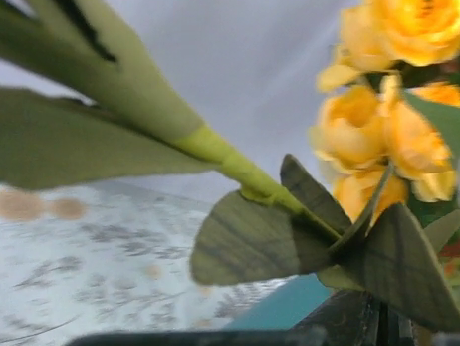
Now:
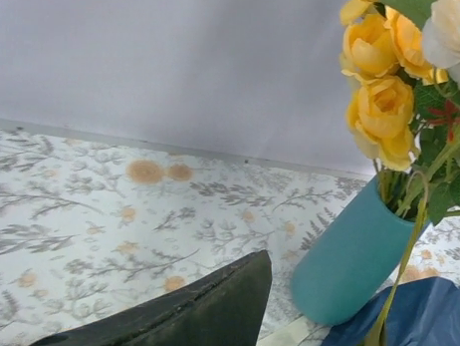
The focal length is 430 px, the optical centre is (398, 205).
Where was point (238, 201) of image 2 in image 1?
[142, 252]
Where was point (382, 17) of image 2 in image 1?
[373, 94]
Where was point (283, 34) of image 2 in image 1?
[229, 65]
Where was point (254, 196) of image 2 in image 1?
[164, 246]
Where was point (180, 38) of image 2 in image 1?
hidden
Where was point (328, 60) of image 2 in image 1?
[278, 101]
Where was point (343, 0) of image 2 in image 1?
[307, 40]
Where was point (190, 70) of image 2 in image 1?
hidden
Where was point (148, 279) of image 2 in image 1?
out of view
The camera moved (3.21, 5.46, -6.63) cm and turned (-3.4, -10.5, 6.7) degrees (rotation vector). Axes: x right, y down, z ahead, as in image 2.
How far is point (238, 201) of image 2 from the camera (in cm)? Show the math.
Match in image 1: (142, 252)
Lens distortion: small
Corrected for the turn = (142, 252) rotated by (3.4, 10.5, -6.7) degrees = (245, 246)
Parallax in y = 246 - 201 = 45 px
Pixels from centre = 246 - 205 = 41 px
Depth = (focal length * move down - pixels from centre * move ahead) / parallax = (430 * 5.46 - 41 * (-6.63)) / 45 = (2347.8 - (-271.83)) / 45 = 2619.63 / 45 = 58.2 cm
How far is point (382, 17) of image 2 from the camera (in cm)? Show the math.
Match in image 1: (373, 94)
Lens distortion: small
Corrected for the turn = (373, 94) rotated by (3.4, 10.5, -6.7) degrees = (438, 65)
Parallax in x = 438 - 382 = 56 px
Pixels from centre = 438 - 398 = 40 px
Depth = (focal length * move right - pixels from centre * move ahead) / parallax = (430 * 3.21 - 40 * (-6.63)) / 56 = (1380.3 - (-265.2)) / 56 = 1645.5 / 56 = 29.4 cm
